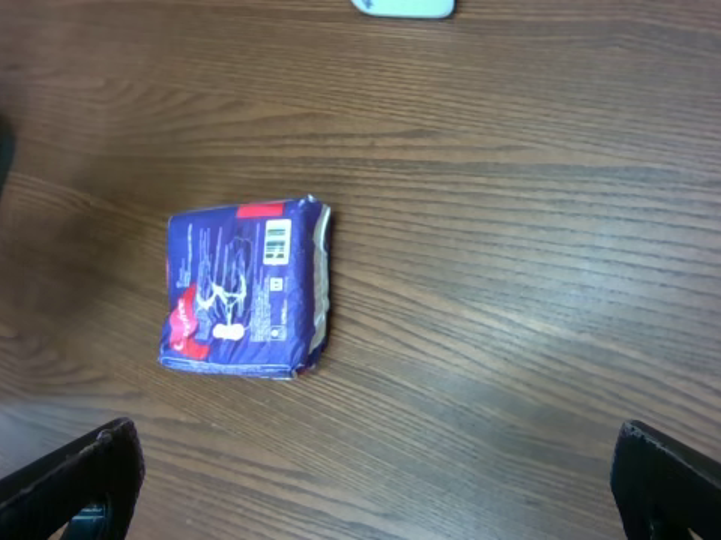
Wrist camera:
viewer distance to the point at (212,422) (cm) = 41.6
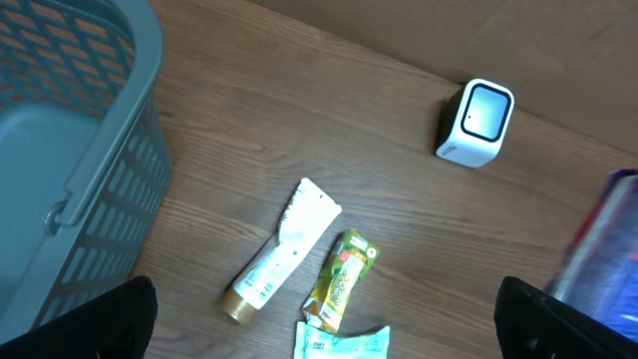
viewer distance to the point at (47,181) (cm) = 41.4
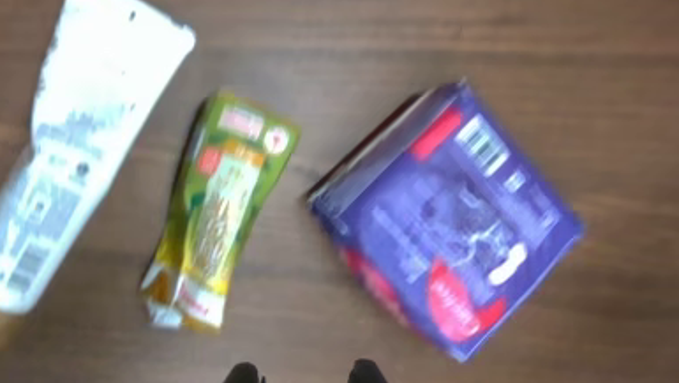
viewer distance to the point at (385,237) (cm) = 33.4
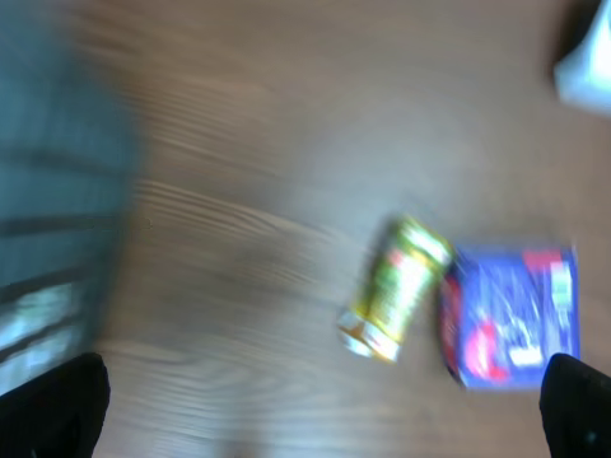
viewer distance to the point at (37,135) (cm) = 39.1
